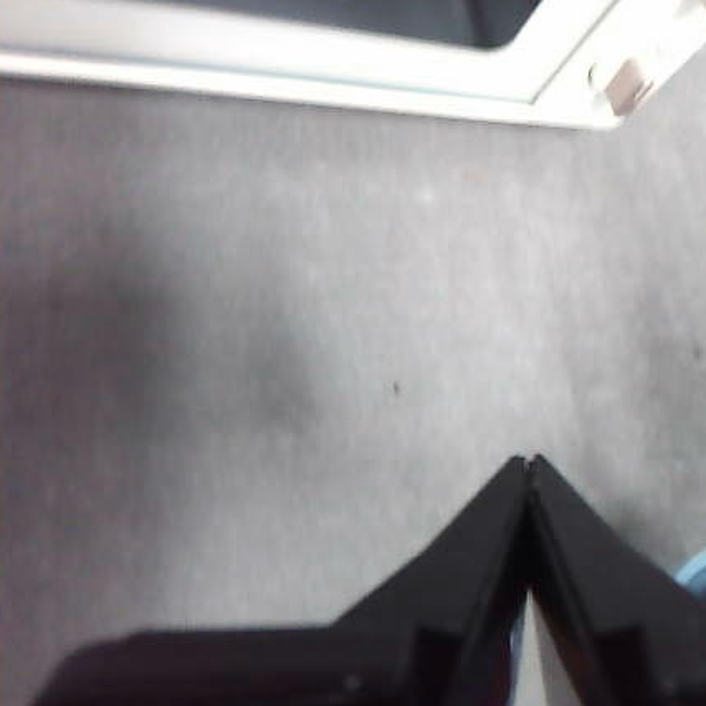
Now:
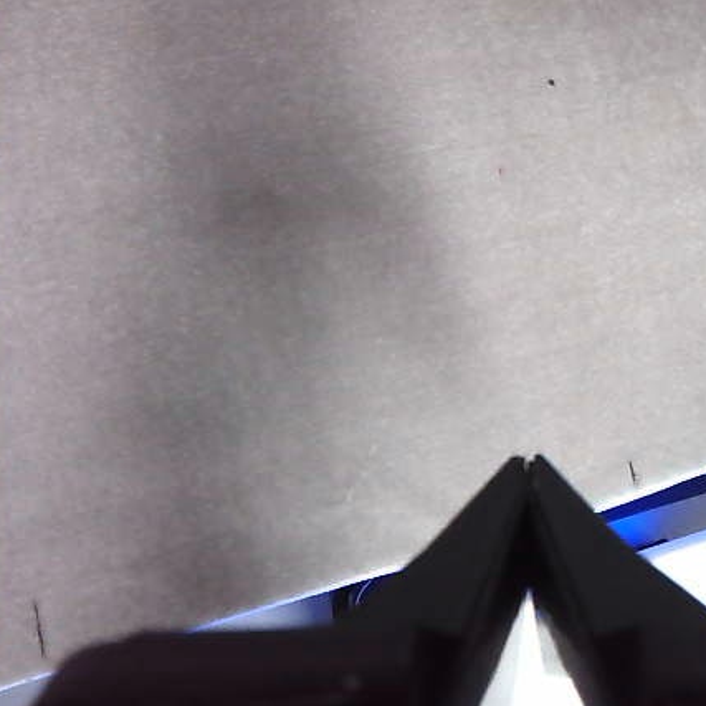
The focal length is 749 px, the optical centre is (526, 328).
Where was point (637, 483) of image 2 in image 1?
out of view
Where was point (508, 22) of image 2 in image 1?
[406, 479]
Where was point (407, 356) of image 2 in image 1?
out of view
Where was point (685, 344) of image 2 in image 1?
out of view
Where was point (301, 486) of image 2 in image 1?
out of view
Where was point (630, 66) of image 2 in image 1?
hidden
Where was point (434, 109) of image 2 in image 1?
[322, 585]
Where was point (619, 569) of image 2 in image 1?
on the gripper
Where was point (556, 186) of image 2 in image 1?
hidden
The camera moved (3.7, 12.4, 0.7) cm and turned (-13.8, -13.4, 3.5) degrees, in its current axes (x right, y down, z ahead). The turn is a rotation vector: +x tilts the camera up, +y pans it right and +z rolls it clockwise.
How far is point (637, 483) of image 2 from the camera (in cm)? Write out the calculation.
Same point in image 1: out of view, so can't triangulate
Estimated depth ≈ 32.0 cm
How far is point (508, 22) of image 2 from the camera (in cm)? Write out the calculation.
Same point in image 1: (406, 479)
Lens distortion: small
Corrected for the turn = (406, 479) rotated by (13.8, 13.4, -3.5) degrees = (587, 297)
Parallax in y = 297 - 22 = 275 px
Pixels from centre = 297 - 328 = -31 px
Depth = (focal length * move down - pixels from centre * move ahead) / parallax = (749 * 12.4 - (-31) * 0.7) / 275 = (9287.6 - (-21.7)) / 275 = 9309.3 / 275 = 33.9 cm
